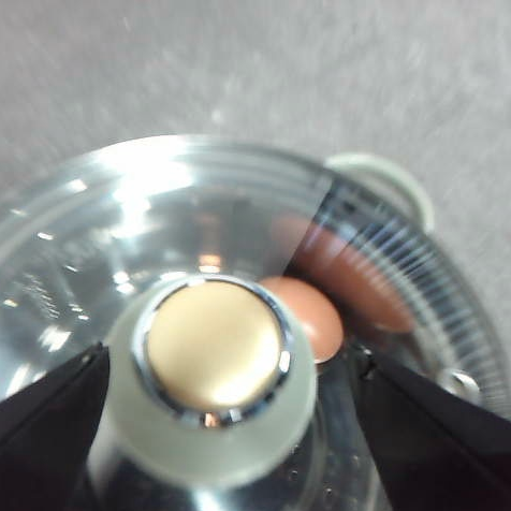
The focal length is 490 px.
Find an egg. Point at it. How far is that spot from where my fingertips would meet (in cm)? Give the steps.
Where the fingertips would meet: at (227, 356), depth ≈ 13.3 cm
Egg: at (311, 308), depth ≈ 26.7 cm
Forward = object depth − fingertip depth = 26.7 − 13.3 = 13.4 cm
Right of the fingertips ≈ 4.6 cm
Down from the fingertips ≈ 0.1 cm
Distance = √(forward² + right² + down²) = √(13.4² + 4.6² + 0.1²) = 14.2 cm
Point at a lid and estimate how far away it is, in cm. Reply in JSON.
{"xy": [40, 278], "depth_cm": 23.2}
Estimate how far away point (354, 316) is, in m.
0.259
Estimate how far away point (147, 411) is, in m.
0.146
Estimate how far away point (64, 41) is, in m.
0.469
